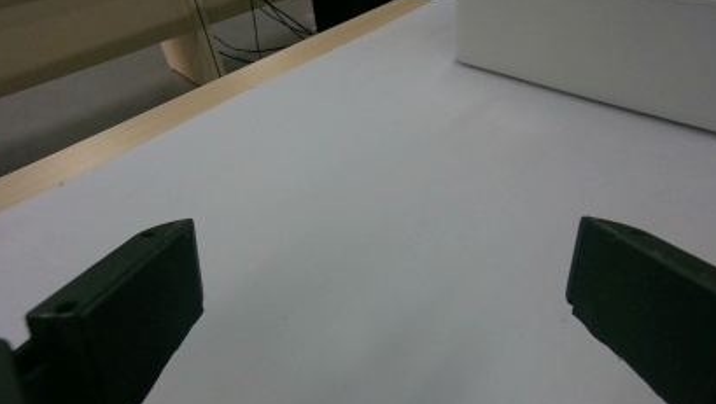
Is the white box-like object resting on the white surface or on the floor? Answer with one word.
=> Surface
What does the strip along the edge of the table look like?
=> Light, plain wood
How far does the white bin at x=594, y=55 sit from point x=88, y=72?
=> 254.5 cm
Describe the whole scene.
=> A mostly empty white tabletop with a light wooden edge fills the view, with a pale box-like object at the upper right. Two dark gripper fingers reach in from the left and right sides. Beyond the table edge are a grey floor, some wooden furniture and a few dark cables.
